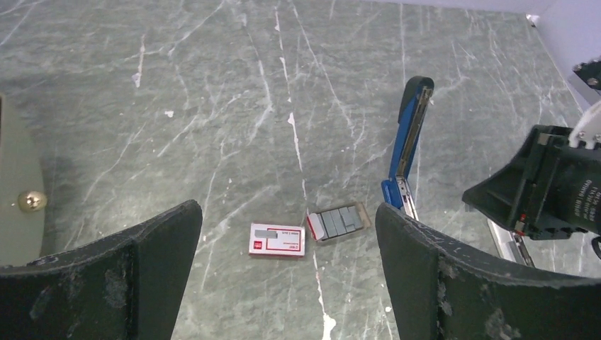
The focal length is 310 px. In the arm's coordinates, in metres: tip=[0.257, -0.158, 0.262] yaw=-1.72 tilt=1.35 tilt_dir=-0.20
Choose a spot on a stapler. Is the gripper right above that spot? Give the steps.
Stapler: at (409, 134)
Spot straight below the gripper: (251, 276)
Gap right in the image: about 0.187 m
Gap up in the image: about 0.174 m
Image right, in the arm's axes = (cos(yaw), sin(yaw)) = (cos(-1.72), sin(-1.72)) = (-0.149, -0.989)
Image up, in the arm's axes = (-sin(yaw), cos(yaw)) = (0.989, -0.149)
Move = gap right * image right + gap up * image up = 0.187 * (-0.149, -0.989) + 0.174 * (0.989, -0.149) = (0.144, -0.211) m
New position = tip + move = (0.257, -0.158) + (0.144, -0.211) = (0.401, -0.369) m
Length of the move = sqrt(0.144^2 + (-0.211)^2) = 0.255 m
Lined up (within 0.02 m)? 0.255 >= 0.02, so no
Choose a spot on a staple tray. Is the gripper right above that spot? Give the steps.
Staple tray: at (340, 220)
Spot straight below the gripper: (251, 276)
Gap right in the image: about 0.114 m
Gap up in the image: about 0.076 m
Image right, in the arm's axes = (cos(yaw), sin(yaw)) = (cos(-1.72), sin(-1.72)) = (-0.149, -0.989)
Image up, in the arm's axes = (-sin(yaw), cos(yaw)) = (0.989, -0.149)
Move = gap right * image right + gap up * image up = 0.114 * (-0.149, -0.989) + 0.076 * (0.989, -0.149) = (0.058, -0.124) m
New position = tip + move = (0.257, -0.158) + (0.058, -0.124) = (0.315, -0.282) m
Length of the move = sqrt(0.058^2 + (-0.124)^2) = 0.137 m
Lined up (within 0.02 m)? 0.137 >= 0.02, so no
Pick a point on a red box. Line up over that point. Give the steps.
Red box: at (277, 239)
Spot straight below the gripper: (251, 276)
Gap right in the image: about 0.028 m
Gap up in the image: about 0.043 m
Image right, in the arm's axes = (cos(yaw), sin(yaw)) = (cos(-1.72), sin(-1.72)) = (-0.149, -0.989)
Image up, in the arm's axes = (-sin(yaw), cos(yaw)) = (0.989, -0.149)
Move = gap right * image right + gap up * image up = 0.028 * (-0.149, -0.989) + 0.043 * (0.989, -0.149) = (0.038, -0.034) m
New position = tip + move = (0.257, -0.158) + (0.038, -0.034) = (0.295, -0.192) m
Length of the move = sqrt(0.038^2 + (-0.034)^2) = 0.051 m
Lined up already (within 0.02 m)? 0.051 >= 0.02, so no
